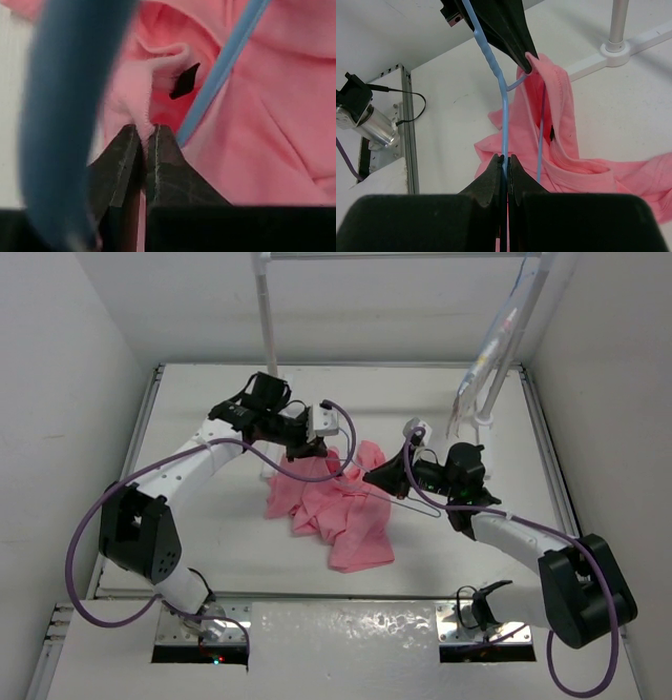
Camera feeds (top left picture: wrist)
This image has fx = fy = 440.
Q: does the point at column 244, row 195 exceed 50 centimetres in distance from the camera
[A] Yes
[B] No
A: [B] No
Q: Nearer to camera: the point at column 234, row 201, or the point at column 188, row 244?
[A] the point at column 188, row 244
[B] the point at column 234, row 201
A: [A] the point at column 188, row 244
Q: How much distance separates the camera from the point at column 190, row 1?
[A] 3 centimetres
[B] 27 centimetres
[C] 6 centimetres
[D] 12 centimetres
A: [B] 27 centimetres
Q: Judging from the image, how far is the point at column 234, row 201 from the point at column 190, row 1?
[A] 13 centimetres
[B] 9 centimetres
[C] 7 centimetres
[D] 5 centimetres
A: [A] 13 centimetres
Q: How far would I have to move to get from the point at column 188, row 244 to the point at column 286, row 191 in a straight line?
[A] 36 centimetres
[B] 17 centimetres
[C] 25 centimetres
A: [C] 25 centimetres
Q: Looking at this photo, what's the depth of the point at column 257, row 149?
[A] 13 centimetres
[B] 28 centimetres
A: [B] 28 centimetres
